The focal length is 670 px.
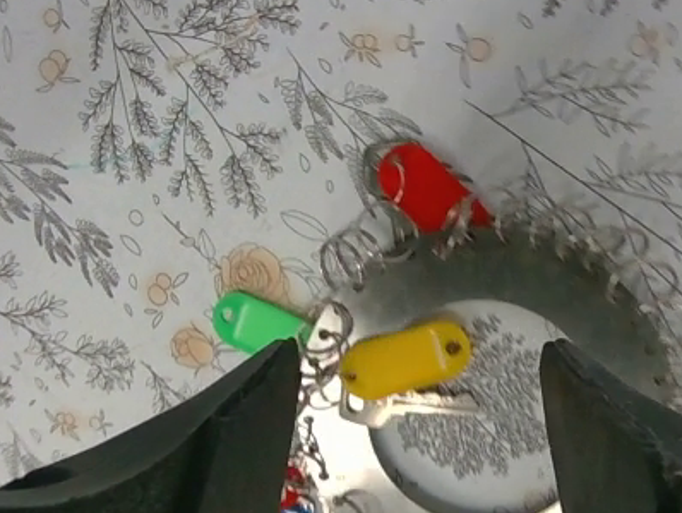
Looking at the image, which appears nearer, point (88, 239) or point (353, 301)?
point (353, 301)

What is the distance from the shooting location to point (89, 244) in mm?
288

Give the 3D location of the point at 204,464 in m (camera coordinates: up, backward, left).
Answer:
(-0.026, -0.087, 0.017)

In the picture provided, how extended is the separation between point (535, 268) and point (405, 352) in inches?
2.21

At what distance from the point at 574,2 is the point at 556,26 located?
0.40 inches

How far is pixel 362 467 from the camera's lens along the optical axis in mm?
262

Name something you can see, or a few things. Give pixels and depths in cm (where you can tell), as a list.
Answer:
- yellow tag [406,359]: 24.3 cm
- ring [605,307]

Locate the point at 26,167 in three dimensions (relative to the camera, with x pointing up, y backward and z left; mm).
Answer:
(37, -293, 128)

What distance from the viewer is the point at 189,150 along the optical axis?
0.272 metres

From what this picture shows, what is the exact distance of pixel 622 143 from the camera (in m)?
0.226

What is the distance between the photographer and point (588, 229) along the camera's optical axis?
23.1cm

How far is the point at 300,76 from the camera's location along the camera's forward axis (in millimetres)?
256

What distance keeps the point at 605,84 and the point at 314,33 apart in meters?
0.108

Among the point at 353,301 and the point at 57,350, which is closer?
the point at 353,301

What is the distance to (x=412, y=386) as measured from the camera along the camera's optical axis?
24.4 centimetres

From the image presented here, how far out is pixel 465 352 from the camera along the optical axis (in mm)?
243

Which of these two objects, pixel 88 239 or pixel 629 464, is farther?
pixel 88 239

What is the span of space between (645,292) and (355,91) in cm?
12.8
